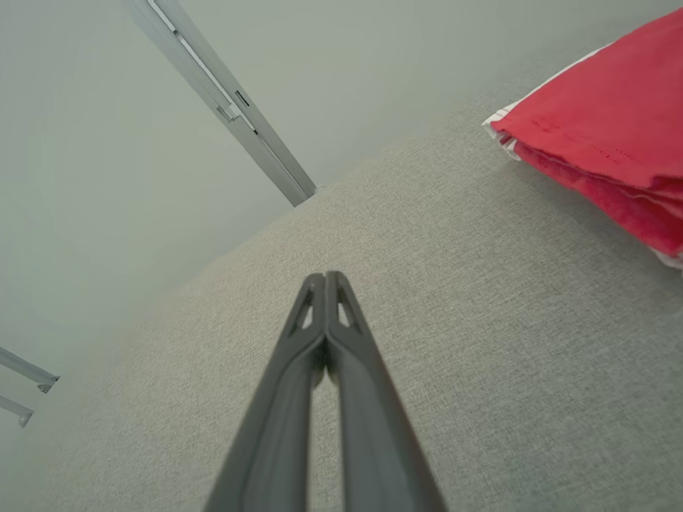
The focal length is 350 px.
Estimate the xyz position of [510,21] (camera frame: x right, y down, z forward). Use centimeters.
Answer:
(31.2, -43.4, 65.8)

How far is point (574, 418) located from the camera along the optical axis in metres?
0.166

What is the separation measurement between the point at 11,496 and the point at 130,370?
225 millimetres

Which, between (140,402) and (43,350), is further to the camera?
(43,350)

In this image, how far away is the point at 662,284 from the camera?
180 millimetres

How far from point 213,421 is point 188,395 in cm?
5.6

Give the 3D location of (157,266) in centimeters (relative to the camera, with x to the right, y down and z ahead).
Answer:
(-46.9, 2.7, 85.9)

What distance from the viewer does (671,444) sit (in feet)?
0.476

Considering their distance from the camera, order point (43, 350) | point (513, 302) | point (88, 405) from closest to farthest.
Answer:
point (513, 302), point (88, 405), point (43, 350)

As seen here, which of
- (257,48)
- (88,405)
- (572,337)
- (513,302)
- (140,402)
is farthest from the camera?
(257,48)

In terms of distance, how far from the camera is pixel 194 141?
2.300 ft

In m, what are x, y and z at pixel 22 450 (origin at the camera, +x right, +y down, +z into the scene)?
(-0.477, 0.293, 0.471)

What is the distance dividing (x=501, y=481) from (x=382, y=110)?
2.268 feet

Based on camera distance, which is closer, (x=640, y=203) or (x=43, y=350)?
(x=640, y=203)

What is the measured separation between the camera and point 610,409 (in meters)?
0.161

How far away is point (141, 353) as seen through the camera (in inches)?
16.98

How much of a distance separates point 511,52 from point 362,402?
0.818 meters

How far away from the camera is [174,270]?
34.40 inches

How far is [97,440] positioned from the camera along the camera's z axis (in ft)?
1.158

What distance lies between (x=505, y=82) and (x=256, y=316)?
372 millimetres

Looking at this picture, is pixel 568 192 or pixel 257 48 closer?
pixel 568 192

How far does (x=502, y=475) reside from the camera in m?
0.166

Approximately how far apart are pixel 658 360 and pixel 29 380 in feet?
4.811
